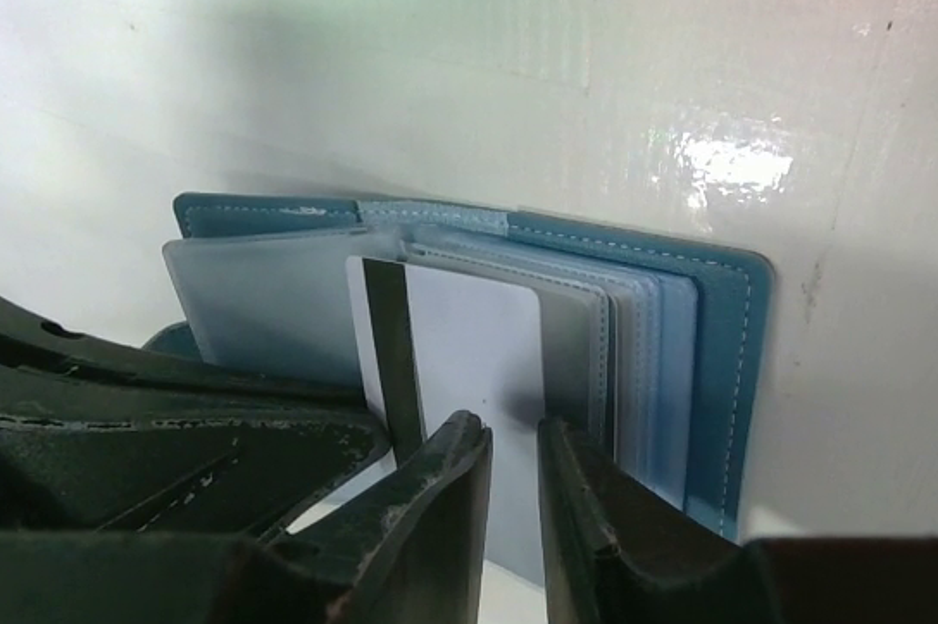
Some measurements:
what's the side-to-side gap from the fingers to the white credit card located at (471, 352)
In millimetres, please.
About 10 mm to the left, I think.
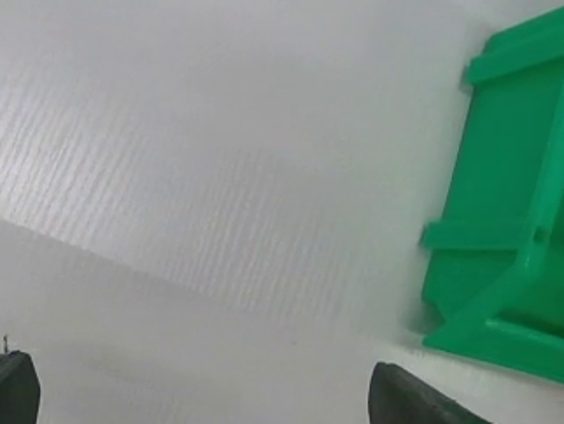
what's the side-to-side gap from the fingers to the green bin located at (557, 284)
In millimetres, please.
About 193 mm to the right, I think.
